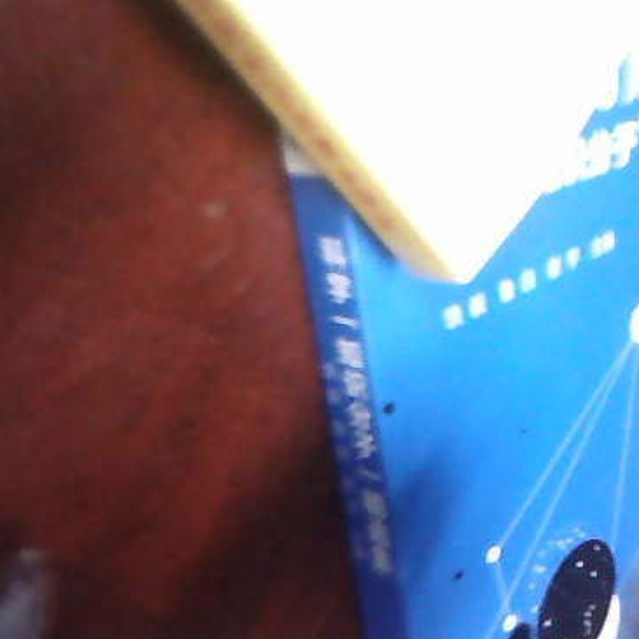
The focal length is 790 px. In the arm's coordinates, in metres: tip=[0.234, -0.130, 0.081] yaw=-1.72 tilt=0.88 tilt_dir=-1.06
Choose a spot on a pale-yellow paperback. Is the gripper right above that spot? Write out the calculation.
Pale-yellow paperback: at (414, 11)
Where the gripper would land: (186, 519)
Gap right in the image ≈ 0.013 m
Gap up in the image ≈ 0.073 m
Image right, in the arm's axes = (cos(yaw), sin(yaw)) = (cos(-1.72), sin(-1.72)) = (-0.149, -0.989)
Image up, in the arm's axes = (-sin(yaw), cos(yaw)) = (0.989, -0.149)
Move = gap right × image right + gap up × image up = 0.013 × (-0.149, -0.989) + 0.073 × (0.989, -0.149) = (0.070, -0.024) m
Goal = tip + move = (0.234, -0.130) + (0.070, -0.024) = (0.304, -0.154) m
Distance to move = √(0.070² + (-0.024)²) = 0.074 m
Lined up (within 0.02 m)? 0.074 ≥ 0.02, so no
